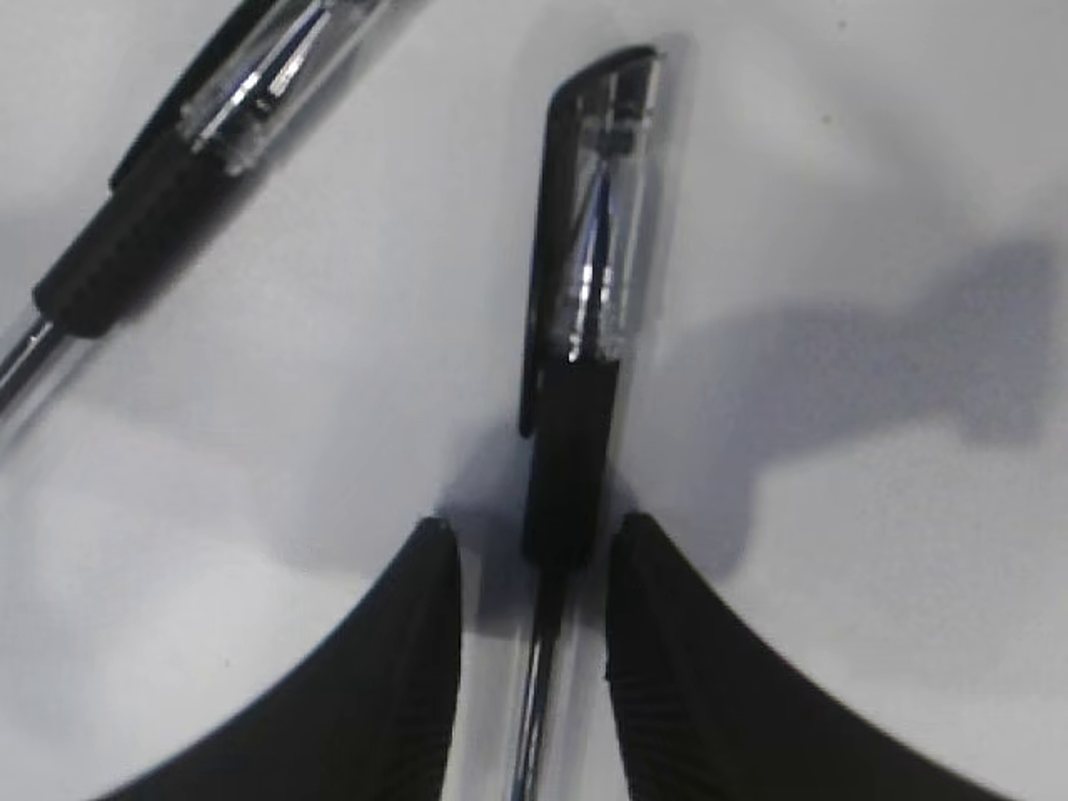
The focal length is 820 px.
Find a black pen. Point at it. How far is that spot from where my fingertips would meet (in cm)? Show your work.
Where the fingertips would meet: pixel (529, 541), depth ≈ 12.1 cm
Black pen: pixel (603, 109), depth ≈ 10.0 cm
Forward = object depth - fingertip depth = 10.0 - 12.1 = -2.1 cm
Right of the fingertips ≈ 0.9 cm
Down from the fingertips ≈ -5.7 cm
Total distance = √(forward² + right² + down²) = √((-2.1)² + 0.9² + (-5.7)²) = 6.1 cm
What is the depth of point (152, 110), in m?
0.109
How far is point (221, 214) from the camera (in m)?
0.111
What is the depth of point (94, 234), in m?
0.105
